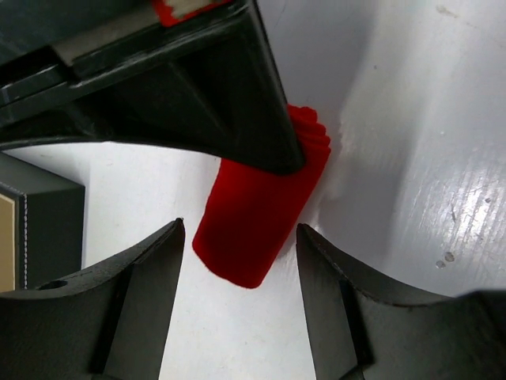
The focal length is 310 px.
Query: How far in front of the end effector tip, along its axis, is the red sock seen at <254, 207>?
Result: 0.7 cm
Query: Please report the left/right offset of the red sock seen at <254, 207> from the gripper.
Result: 0.7 cm to the right
